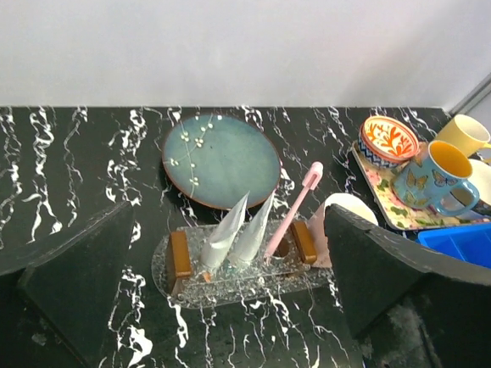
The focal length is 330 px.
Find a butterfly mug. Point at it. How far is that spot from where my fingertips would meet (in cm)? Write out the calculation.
Where the fingertips would meet: at (226, 210), depth ≈ 14.9 cm
Butterfly mug: at (439, 169), depth ≈ 56.2 cm
Ahead = object depth − fingertip depth = 56.2 − 14.9 = 41.3 cm
Right of the fingertips ≈ 36.0 cm
Down from the fingertips ≈ -1.7 cm
Straight-line distance = √(ahead² + right² + down²) = √(41.3² + 36.0² + (-1.7)²) = 54.8 cm
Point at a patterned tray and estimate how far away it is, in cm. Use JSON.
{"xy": [404, 219], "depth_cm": 62.9}
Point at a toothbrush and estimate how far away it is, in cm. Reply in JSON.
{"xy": [313, 176], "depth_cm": 36.8}
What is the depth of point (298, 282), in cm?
50.0
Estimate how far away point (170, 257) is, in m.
0.417
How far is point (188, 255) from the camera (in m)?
0.398
